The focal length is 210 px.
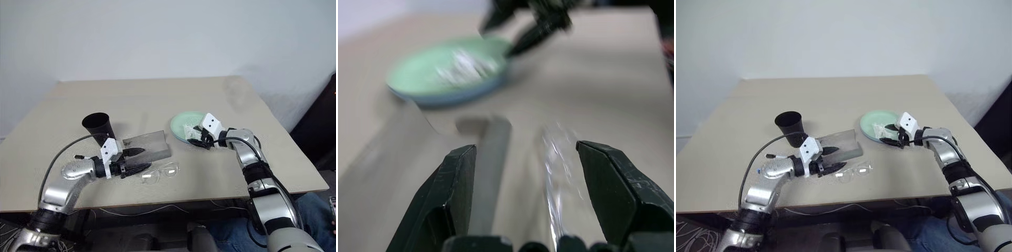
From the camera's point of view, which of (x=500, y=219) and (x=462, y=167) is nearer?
(x=462, y=167)

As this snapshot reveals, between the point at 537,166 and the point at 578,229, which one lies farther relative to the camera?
the point at 537,166

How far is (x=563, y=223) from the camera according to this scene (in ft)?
0.492

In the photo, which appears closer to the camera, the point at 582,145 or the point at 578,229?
the point at 582,145

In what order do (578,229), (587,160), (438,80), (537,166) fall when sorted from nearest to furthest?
(587,160), (578,229), (537,166), (438,80)

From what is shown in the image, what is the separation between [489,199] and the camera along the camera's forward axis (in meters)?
0.165

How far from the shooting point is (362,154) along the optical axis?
0.217 metres

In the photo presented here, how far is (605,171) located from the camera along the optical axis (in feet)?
0.250

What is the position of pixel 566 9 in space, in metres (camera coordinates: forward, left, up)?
(0.222, -0.065, 0.128)

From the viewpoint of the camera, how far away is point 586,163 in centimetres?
9.5

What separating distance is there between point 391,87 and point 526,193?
0.768ft

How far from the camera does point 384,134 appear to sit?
238 millimetres

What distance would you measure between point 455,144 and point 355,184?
97 millimetres

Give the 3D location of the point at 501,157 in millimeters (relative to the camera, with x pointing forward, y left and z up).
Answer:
(198, 5, -29)

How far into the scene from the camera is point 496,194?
0.557 feet

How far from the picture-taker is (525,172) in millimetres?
185

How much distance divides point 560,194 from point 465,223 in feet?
0.363

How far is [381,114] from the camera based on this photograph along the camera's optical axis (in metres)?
0.270

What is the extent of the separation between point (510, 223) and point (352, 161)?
176 mm

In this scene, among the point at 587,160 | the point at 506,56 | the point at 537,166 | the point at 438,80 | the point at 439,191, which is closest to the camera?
the point at 439,191

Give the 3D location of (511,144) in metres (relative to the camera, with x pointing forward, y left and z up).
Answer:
(0.211, -0.005, -0.017)

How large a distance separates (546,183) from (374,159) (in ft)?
0.567

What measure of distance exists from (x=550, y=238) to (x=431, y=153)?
0.136 metres
